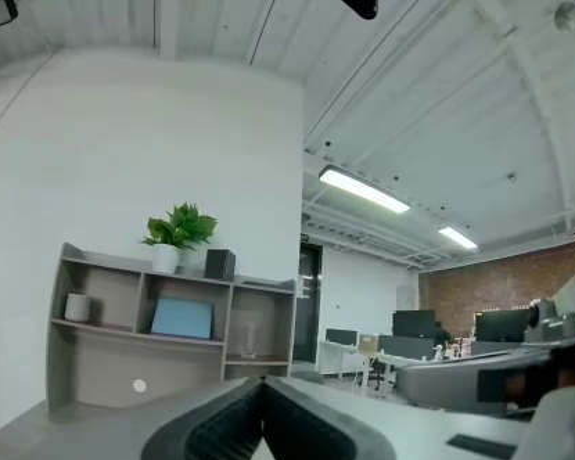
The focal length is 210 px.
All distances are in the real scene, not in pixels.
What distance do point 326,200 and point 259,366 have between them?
272.0cm

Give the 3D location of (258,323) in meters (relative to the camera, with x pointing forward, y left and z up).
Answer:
(0.814, 0.119, -0.393)

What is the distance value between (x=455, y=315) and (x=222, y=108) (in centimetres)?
591.6

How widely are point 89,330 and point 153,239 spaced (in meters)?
0.44

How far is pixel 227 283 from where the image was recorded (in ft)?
2.27

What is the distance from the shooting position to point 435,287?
4.82 m

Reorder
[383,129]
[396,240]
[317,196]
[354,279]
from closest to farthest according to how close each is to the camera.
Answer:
[383,129] < [317,196] < [396,240] < [354,279]

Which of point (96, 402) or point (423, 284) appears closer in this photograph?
point (96, 402)

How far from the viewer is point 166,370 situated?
1.936 feet

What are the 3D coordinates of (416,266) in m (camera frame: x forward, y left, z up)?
(5.154, -3.446, -0.846)

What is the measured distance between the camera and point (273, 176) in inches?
43.81

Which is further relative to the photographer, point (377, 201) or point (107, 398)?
point (377, 201)

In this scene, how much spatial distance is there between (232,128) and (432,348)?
276.3 cm

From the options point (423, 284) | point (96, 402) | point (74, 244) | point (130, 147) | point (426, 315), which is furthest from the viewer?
point (423, 284)

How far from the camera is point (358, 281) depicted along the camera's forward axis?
4.48 metres

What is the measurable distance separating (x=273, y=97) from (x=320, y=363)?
4007mm

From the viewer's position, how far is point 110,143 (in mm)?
804

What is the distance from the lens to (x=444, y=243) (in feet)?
13.53

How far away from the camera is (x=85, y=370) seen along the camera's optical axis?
444 mm

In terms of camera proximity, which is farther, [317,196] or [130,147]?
[317,196]

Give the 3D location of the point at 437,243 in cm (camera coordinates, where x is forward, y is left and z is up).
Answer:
(417.7, -327.2, -16.0)

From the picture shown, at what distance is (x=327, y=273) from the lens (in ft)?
13.84

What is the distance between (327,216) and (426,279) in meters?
3.91
